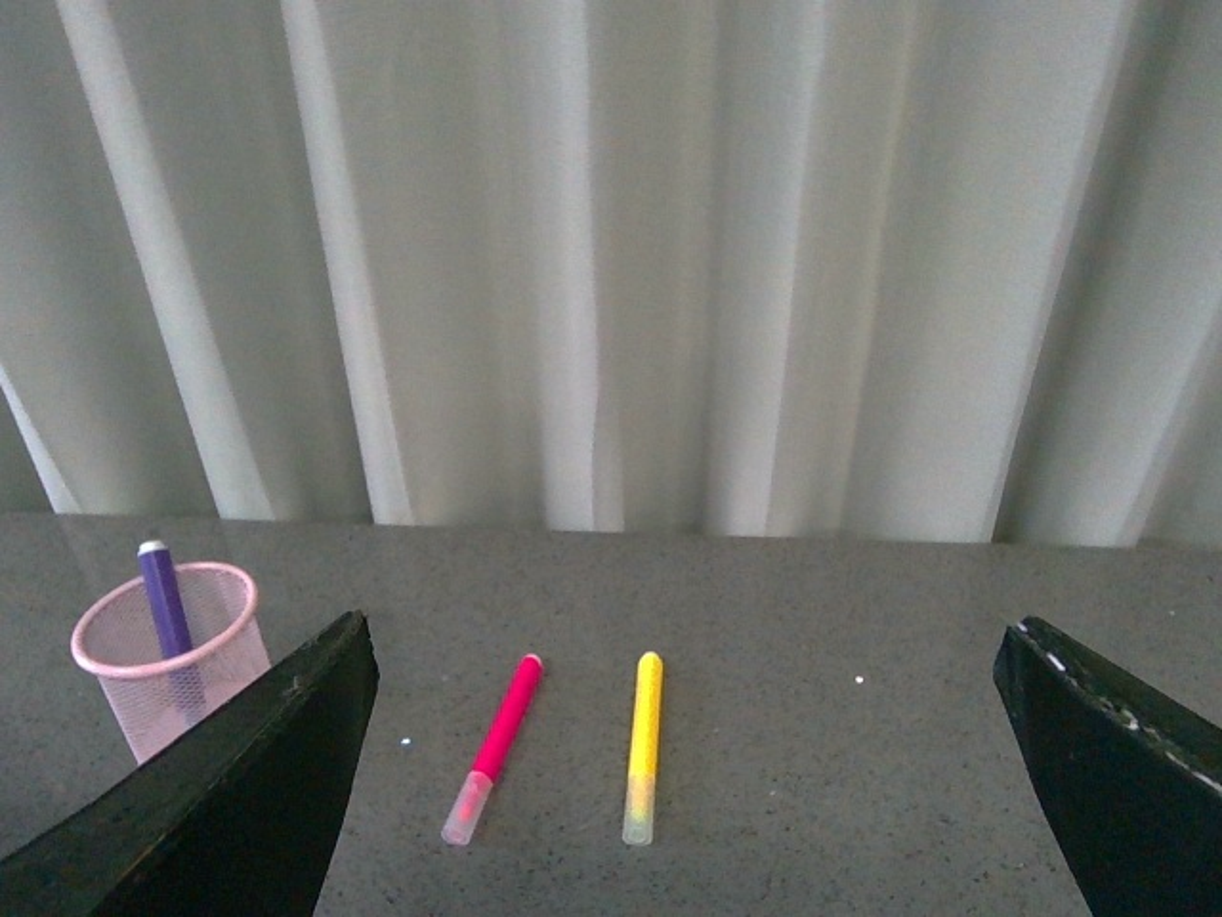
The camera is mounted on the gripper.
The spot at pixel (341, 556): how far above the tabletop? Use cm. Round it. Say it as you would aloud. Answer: Zero centimetres.
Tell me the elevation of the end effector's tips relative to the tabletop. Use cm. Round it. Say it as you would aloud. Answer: Twenty-nine centimetres.
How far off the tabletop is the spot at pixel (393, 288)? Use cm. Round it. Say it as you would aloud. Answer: Twenty-one centimetres.
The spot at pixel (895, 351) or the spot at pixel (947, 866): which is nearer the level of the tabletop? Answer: The spot at pixel (947, 866).
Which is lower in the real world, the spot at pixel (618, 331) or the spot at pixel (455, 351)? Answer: The spot at pixel (455, 351).
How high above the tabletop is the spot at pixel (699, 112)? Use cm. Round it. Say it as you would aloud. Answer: Thirty-two centimetres.
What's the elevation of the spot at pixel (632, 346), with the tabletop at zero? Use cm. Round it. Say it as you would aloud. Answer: Sixteen centimetres.
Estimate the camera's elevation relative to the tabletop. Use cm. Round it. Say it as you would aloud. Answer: Thirty-six centimetres.
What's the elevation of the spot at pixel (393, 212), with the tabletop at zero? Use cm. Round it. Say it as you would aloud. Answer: Twenty-seven centimetres.
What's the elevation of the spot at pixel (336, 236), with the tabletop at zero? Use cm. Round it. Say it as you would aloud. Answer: Twenty-five centimetres.
